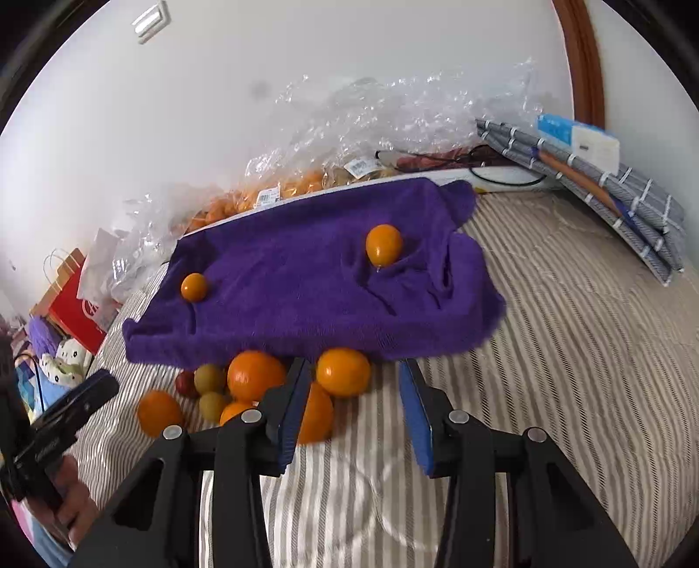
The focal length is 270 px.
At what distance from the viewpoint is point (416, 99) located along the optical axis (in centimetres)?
32.3

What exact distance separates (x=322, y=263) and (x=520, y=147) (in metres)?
0.274

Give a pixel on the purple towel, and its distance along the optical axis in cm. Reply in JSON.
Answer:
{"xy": [306, 280], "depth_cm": 24.9}

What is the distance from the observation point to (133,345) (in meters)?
0.213

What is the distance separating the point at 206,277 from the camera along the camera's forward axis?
1.028 feet

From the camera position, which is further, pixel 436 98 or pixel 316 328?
pixel 436 98

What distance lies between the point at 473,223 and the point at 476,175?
0.237ft

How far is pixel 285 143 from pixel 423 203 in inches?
11.71

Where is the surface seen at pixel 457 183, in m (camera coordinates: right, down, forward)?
(0.116, -0.128, 0.268)

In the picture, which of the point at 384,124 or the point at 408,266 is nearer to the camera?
the point at 408,266

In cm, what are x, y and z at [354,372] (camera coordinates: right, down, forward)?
(0.0, 4.3, 14.9)

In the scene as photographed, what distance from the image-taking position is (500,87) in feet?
0.996

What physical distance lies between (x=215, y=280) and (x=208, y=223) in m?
0.175

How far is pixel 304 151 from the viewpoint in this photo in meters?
0.397

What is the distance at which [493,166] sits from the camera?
282 millimetres

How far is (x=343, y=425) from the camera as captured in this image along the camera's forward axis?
15.1 centimetres

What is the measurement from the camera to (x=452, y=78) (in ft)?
0.950
